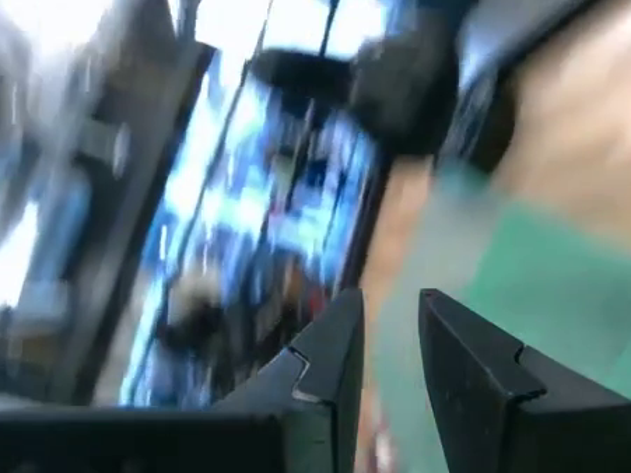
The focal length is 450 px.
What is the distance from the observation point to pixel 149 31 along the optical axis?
144.14 inches

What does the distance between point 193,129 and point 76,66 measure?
3.103 feet

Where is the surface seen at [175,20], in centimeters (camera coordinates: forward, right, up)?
(368.4, -109.2, 170.5)

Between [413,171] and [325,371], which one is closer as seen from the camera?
[325,371]

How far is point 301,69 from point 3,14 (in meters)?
3.56

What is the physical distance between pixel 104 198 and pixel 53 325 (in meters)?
1.00

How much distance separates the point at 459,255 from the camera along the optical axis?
0.44 meters

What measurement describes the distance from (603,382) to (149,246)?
144.12 inches

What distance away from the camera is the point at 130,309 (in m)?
3.57

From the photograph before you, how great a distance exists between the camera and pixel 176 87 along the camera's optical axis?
12.058ft

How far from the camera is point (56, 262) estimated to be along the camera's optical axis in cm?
353.3

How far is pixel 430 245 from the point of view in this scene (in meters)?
0.52

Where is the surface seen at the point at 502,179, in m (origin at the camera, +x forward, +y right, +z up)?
(0.403, 0.172, 0.052)

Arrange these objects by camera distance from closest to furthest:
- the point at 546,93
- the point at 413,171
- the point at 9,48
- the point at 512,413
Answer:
the point at 512,413 → the point at 546,93 → the point at 413,171 → the point at 9,48

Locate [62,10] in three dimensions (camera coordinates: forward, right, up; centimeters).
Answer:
(333.1, -176.1, 158.2)

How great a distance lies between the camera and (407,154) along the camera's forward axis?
1.268 feet

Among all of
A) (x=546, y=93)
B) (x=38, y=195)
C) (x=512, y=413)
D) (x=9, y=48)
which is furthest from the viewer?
(x=38, y=195)

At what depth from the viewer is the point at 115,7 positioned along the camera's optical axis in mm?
3627

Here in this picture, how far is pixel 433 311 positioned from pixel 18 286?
393.2cm

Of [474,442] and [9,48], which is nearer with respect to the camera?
[474,442]

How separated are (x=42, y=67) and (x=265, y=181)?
1726mm

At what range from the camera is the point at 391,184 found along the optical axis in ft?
2.57

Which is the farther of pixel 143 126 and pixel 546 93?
pixel 143 126
